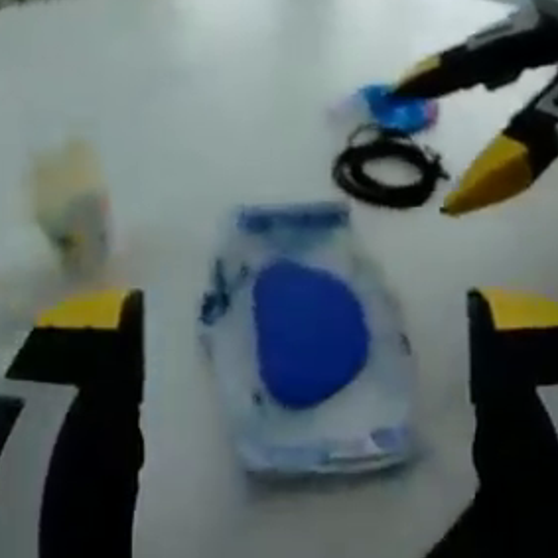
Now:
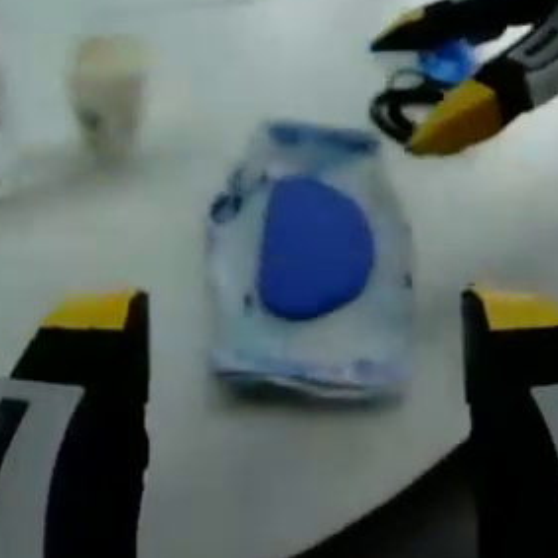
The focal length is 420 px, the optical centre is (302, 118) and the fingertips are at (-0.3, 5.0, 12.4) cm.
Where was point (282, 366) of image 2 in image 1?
[301, 454]
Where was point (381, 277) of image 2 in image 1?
[379, 347]
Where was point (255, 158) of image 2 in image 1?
[231, 249]
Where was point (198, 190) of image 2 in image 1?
[183, 293]
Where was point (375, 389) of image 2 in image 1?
[394, 456]
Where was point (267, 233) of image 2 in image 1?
[259, 327]
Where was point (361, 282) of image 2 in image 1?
[362, 358]
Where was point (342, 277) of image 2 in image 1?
[341, 357]
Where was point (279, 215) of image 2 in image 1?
[267, 307]
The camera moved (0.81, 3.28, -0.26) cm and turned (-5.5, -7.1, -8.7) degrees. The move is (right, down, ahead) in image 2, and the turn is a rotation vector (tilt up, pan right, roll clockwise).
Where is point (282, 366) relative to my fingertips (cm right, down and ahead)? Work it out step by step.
In image 1: (301, 454)
Lens distortion: too large to triangulate
Depth ≈ 18.1 cm
Right of the camera ≈ -1.0 cm
Down from the camera ≈ 12.3 cm
From the fingertips = (right, down, depth) − fingertips = (-1.0, 12.3, 18.1) − (-0.3, 5.0, 12.4) = (-0.7, 7.3, 5.7) cm
Between the fingers? no
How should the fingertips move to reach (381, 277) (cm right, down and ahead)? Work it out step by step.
In image 1: (379, 347)
Lens distortion: too large to triangulate
Depth ≈ 24.9 cm
Right of the camera ≈ 5.0 cm
Down from the camera ≈ 10.0 cm
From the fingertips = (right, down, depth) − fingertips = (5.0, 10.0, 24.9) − (-0.3, 5.0, 12.4) = (5.3, 5.0, 12.5) cm
Between the fingers? no
